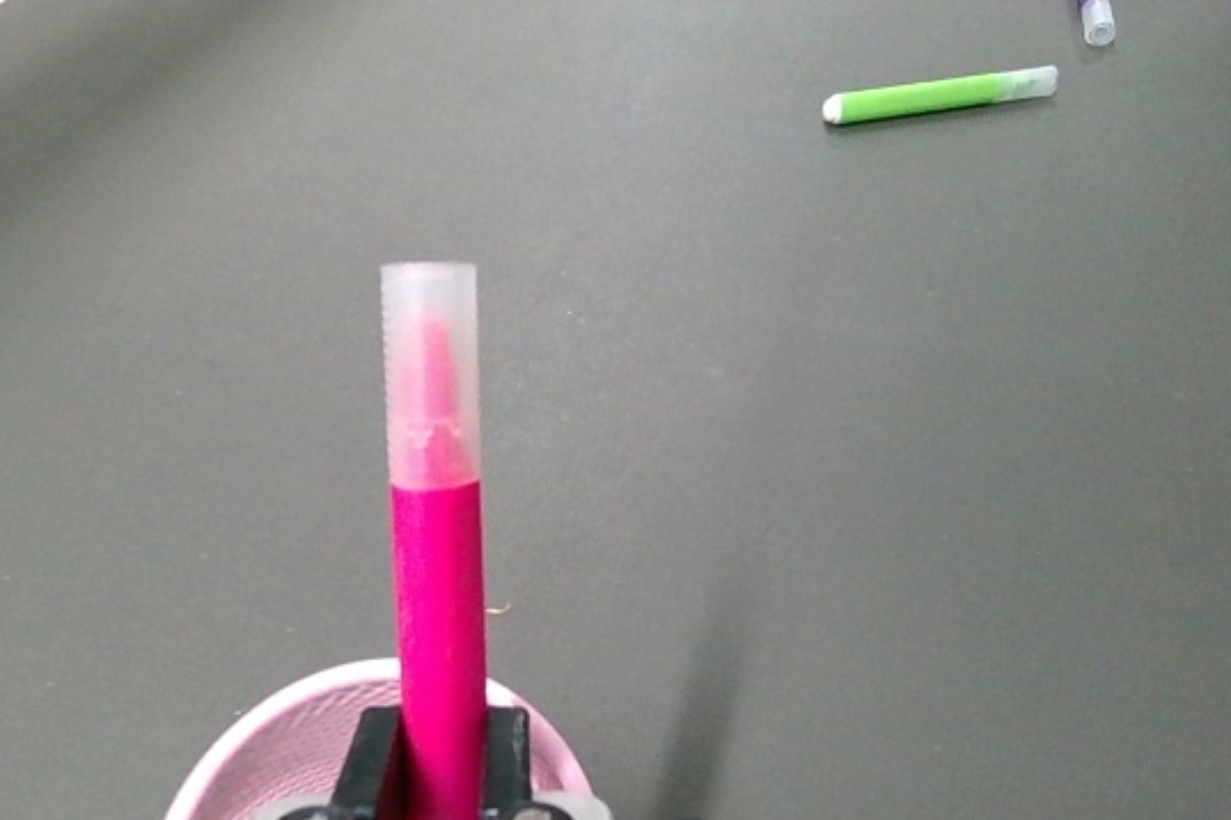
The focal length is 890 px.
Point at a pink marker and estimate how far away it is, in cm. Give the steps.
Location: (438, 665)
Edges: (397, 631), (484, 629)
Size in the image = √((484 - 397)² + (631 - 629)²) = 87 px
Real size ≈ 1.5 cm
Depth = focal length · real size / size in the image = 890 · 1.5 / 87 = 15.3 cm
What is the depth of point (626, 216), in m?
0.452
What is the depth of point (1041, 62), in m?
0.518
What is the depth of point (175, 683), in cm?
30.5
